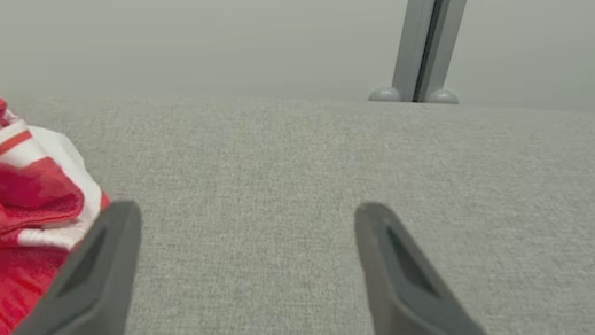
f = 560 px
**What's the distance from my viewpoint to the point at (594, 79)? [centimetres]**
Roughly 69.7 centimetres.

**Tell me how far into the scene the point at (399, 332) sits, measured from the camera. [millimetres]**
Roughly 81 millimetres.

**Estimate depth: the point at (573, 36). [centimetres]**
Roughly 66.6 centimetres.

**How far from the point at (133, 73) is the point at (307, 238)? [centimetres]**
Roughly 48.4 centimetres.

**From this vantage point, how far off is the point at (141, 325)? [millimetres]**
Roughly 213 millimetres.

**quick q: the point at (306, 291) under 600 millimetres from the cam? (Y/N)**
Y.

